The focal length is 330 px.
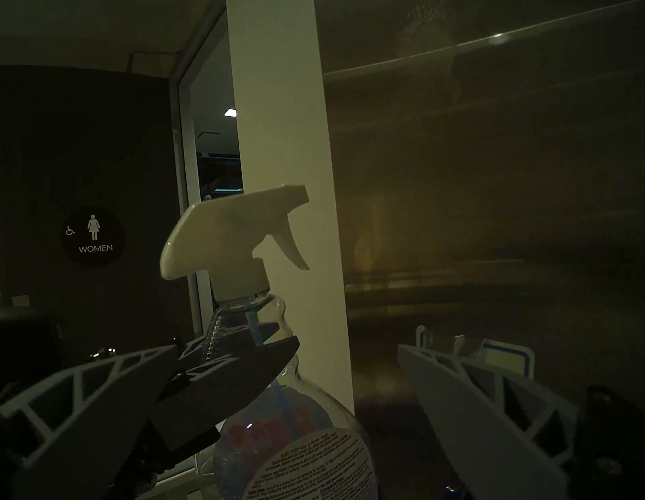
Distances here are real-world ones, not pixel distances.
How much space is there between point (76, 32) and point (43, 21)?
0.582 ft

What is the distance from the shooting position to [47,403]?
59mm

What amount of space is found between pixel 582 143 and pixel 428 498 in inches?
11.10

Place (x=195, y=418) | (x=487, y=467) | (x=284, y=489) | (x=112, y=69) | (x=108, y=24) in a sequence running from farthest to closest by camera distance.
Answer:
(x=112, y=69) > (x=108, y=24) > (x=284, y=489) > (x=195, y=418) > (x=487, y=467)

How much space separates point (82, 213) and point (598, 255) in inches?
72.91

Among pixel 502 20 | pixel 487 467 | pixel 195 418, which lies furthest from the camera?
pixel 502 20

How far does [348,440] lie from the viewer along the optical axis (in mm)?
178

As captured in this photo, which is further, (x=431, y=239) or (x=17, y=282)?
(x=17, y=282)

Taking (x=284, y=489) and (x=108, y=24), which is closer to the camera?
(x=284, y=489)

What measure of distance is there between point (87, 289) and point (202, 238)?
1.71m

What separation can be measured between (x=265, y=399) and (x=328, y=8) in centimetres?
33.6

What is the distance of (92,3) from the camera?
4.085 ft

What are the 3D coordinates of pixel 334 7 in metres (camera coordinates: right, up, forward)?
(0.014, 0.225, 0.289)

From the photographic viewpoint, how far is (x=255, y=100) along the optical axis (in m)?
0.52

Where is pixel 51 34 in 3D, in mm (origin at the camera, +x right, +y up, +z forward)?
(-1361, 1128, 1329)

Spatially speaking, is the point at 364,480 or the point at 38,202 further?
the point at 38,202

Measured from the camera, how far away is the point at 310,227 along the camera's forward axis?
0.43 m

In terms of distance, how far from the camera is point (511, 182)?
0.19 metres

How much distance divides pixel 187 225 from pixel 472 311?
185 mm

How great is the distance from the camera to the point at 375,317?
28.8 cm

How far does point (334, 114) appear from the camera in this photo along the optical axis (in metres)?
0.31

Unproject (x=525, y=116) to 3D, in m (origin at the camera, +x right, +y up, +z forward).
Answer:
(0.117, 0.076, 0.183)

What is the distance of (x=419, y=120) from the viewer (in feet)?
0.78
